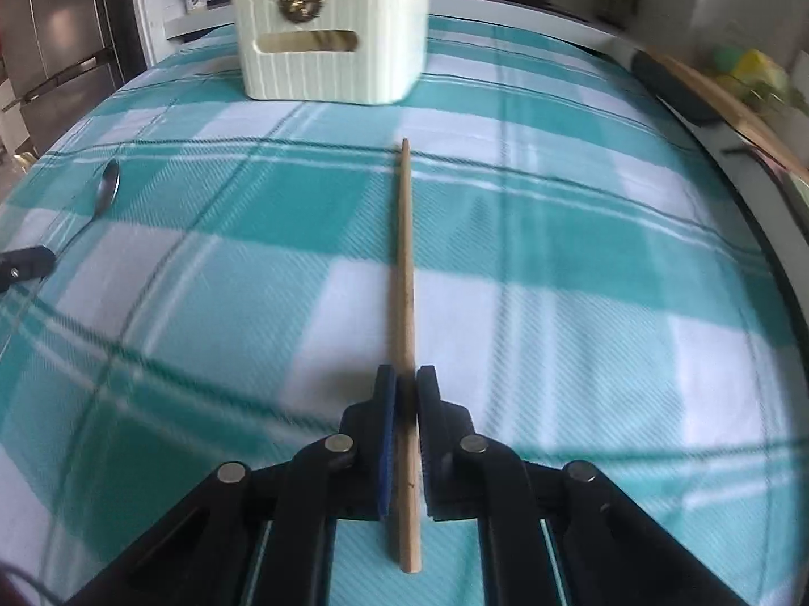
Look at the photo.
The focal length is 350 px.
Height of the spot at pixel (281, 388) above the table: 0 mm
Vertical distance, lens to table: 127 mm
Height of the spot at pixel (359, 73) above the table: 29 mm
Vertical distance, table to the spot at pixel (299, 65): 35 mm
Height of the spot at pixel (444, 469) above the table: 45 mm
